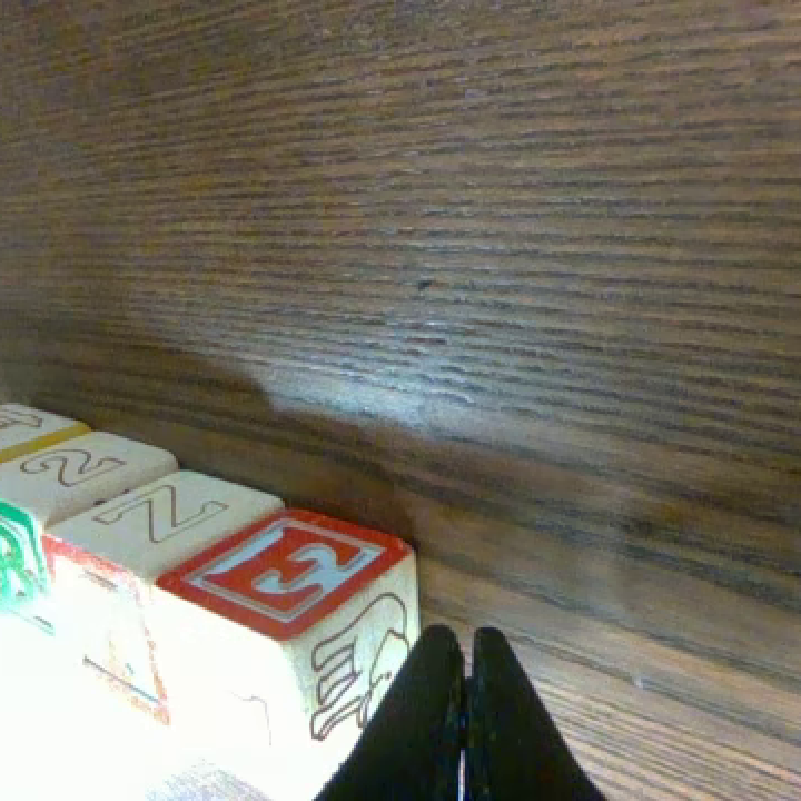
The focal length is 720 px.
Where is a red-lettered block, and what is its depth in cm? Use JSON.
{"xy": [283, 612], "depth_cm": 10.1}
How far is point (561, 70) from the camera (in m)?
0.084
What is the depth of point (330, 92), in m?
0.102
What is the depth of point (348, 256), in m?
0.109
